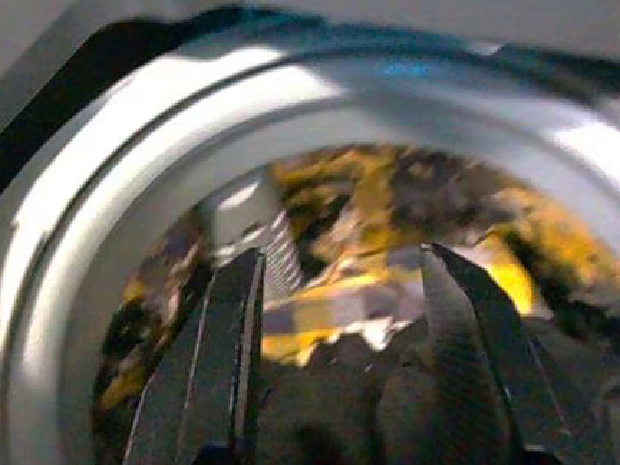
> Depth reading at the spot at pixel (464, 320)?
8.9 cm
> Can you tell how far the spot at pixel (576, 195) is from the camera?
35.9 cm
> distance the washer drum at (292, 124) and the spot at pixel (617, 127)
20.5 cm
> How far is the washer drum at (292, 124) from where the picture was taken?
41.4 cm
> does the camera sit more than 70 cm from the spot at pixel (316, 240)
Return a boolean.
False
